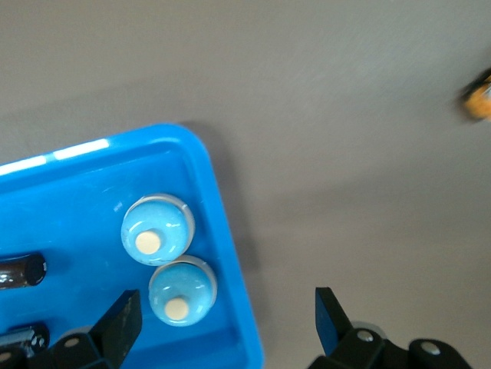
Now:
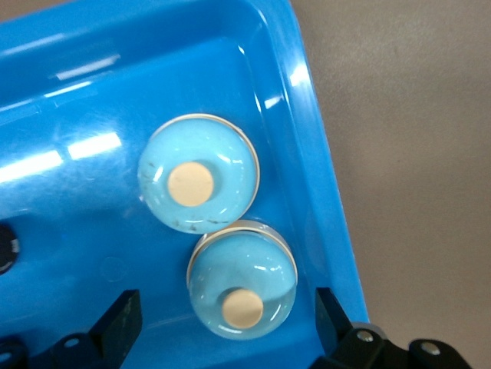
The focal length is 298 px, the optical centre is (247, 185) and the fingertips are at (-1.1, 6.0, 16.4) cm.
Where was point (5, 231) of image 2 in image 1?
[39, 257]
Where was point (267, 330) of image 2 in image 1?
[193, 321]
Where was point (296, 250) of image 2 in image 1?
[217, 272]
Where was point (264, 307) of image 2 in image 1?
[190, 308]
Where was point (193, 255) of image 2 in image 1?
[152, 276]
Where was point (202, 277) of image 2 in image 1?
[157, 290]
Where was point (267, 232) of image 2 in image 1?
[196, 263]
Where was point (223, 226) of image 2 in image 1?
[168, 262]
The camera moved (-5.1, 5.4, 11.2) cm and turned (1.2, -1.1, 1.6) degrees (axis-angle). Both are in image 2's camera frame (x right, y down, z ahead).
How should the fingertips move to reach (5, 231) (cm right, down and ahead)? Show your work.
In image 1: (39, 257)
Lens distortion: small
Without the rotation = (39, 257) rotated by (-1.2, 1.1, -1.6) degrees = (48, 268)
Parallax in x = 48 - 5 = 43 px
Pixels from centre = 48 - 247 = -199 px
Depth = (focal length * move right - pixels from centre * move ahead) / parallax = (298 * (-5.1) - (-199) * 11.2) / 43 = (-1519.8 - (-2228.8)) / 43 = 709 / 43 = 16.5 cm
Right of the camera ~ -13.6 cm
Down from the camera ~ 2.6 cm
From the fingertips = (right, down, depth) - fingertips = (-13.6, 2.6, 16.5) - (-1.1, 6.0, 16.4) = (-12.5, -3.4, 0.1) cm
Between the fingers? no
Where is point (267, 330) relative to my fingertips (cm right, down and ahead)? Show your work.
In image 1: (193, 321)
Lens distortion: small
Without the rotation = (193, 321) rotated by (-1.2, 1.1, -1.6) degrees = (202, 330)
Parallax in x = 202 - 267 = -65 px
Pixels from centre = 202 - 247 = -45 px
Depth = (focal length * move right - pixels from centre * move ahead) / parallax = (298 * (-5.1) - (-45) * 11.2) / (-65) = (-1519.8 - (-504)) / (-65) = -1015.8 / (-65) = 15.6 cm
Right of the camera = (x - centre x) * depth / focal length = (267 - 247) * 15.6 / 298 = 1.0 cm
Down from the camera = (y - centre y) * depth / focal length = (330 - 185) * 15.6 / 298 = 7.6 cm
From the fingertips = (right, down, depth) - fingertips = (1.0, 7.6, 15.6) - (-1.1, 6.0, 16.4) = (2.1, 1.6, -0.8) cm
Between the fingers? maybe
